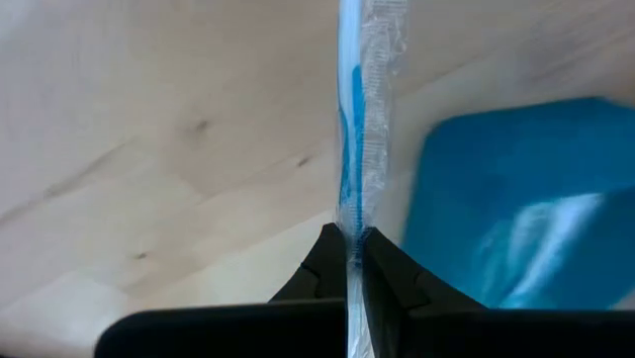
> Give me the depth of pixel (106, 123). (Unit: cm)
Around 14.1 cm.
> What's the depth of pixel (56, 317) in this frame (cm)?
Around 23.7 cm.
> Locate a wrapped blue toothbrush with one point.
(352, 148)
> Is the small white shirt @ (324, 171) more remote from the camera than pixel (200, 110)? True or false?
The camera can't see the small white shirt from here.
